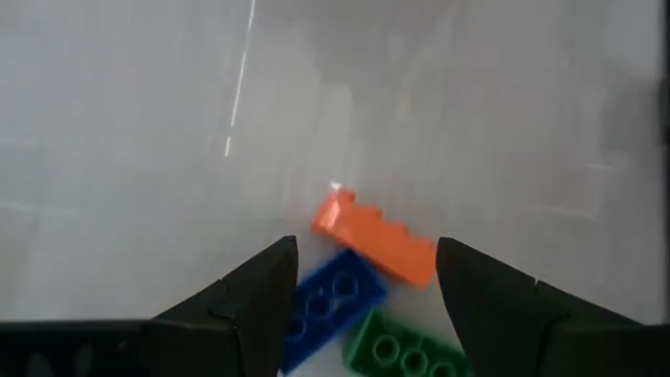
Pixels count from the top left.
Measure how far the orange block at (x=350, y=221) is from the gripper's fingertips. Give it in inches. A rough figure will do. Say it as you would aloud. Two inches.
Measure how far the green block at (x=389, y=351) is from the gripper's fingertips. Give it in inches. A rough figure will do. Say it as you would aloud. Three inches.
If the end effector travels 3 inches straight along where it's pointed, does it stop short of the blue block at (x=338, y=293)? Nope.
